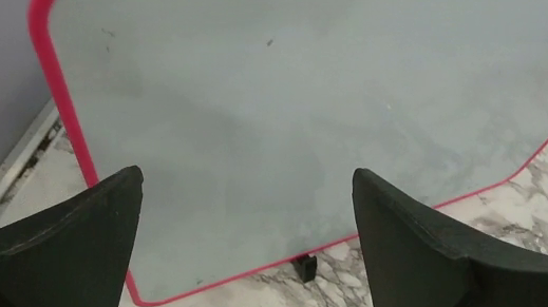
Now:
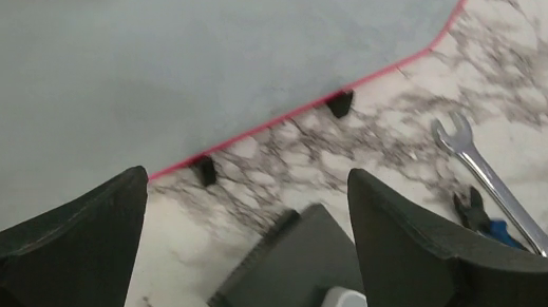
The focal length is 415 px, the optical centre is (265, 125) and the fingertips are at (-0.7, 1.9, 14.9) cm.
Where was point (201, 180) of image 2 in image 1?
[301, 276]
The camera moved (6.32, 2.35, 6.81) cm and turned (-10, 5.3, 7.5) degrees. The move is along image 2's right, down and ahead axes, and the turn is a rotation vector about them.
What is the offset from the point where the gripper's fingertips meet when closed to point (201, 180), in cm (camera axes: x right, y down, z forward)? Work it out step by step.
In image 1: (301, 276)
Lens distortion: small
Without the rotation = (301, 276) rotated by (10, -5.3, -7.5) degrees = (276, 195)
Disparity in x = 276 - 201 = 75 px
Pixels from centre = 276 - 265 = 11 px
Depth = (focal length · move right - pixels from centre · move ahead) / disparity = (415 · 6.32 - 11 · 6.81) / 75 = (2622.8 - 74.91) / 75 = 2547.89 / 75 = 34.0 cm
Right of the camera = (x - centre x) · depth / focal length = (201 - 265) · 34.0 / 415 = -5.2 cm
Down from the camera = (y - centre y) · depth / focal length = (180 - 125) · 34.0 / 415 = 4.5 cm
Offset = (right, down, depth) - fingertips = (-5.2, 4.5, 34.0) - (-0.7, 1.9, 14.9) = (-4.5, 2.6, 19.1) cm
If I closed now, would that point be between the fingertips? no
